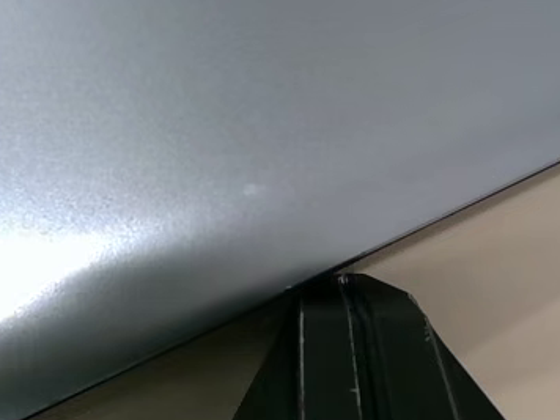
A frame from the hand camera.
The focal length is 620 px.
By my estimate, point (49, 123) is 79 millimeters from the camera.
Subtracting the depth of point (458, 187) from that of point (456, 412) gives -31 millimeters.
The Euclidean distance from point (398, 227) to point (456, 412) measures 32 millimeters.
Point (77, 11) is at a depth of 81 millimeters.
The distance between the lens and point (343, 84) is 89 millimeters.
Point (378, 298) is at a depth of 77 millimeters.
